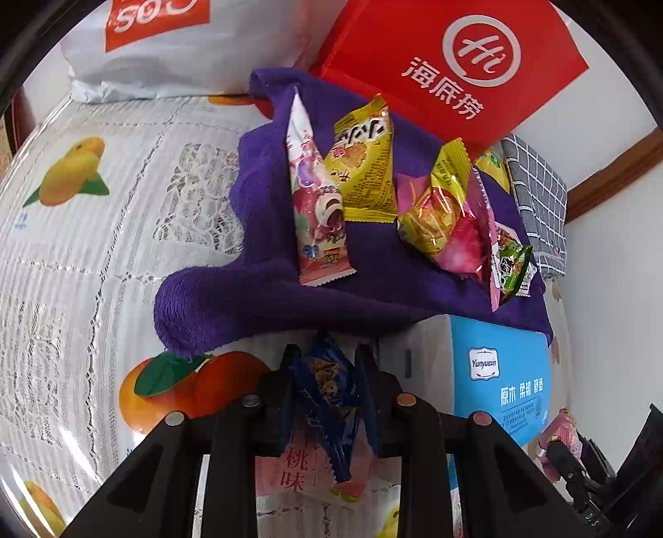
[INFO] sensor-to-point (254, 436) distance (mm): 61
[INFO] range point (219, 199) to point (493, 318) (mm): 253
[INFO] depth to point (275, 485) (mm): 83
